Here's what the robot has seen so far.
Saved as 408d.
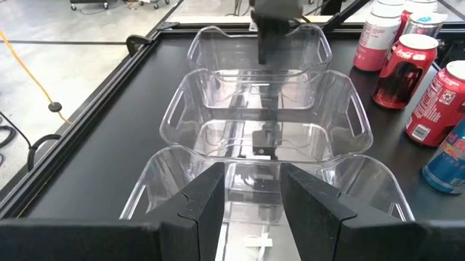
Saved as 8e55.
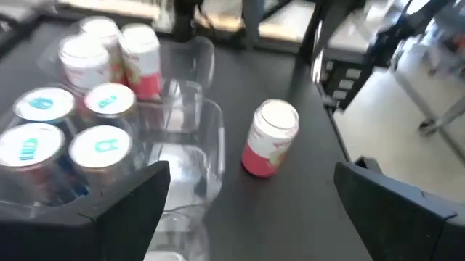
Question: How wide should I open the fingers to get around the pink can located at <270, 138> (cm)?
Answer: 6.1 centimeters

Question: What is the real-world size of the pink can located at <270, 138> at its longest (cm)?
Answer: 13.1 centimeters

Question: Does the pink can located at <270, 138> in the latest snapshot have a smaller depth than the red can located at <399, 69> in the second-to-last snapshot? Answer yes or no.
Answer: yes

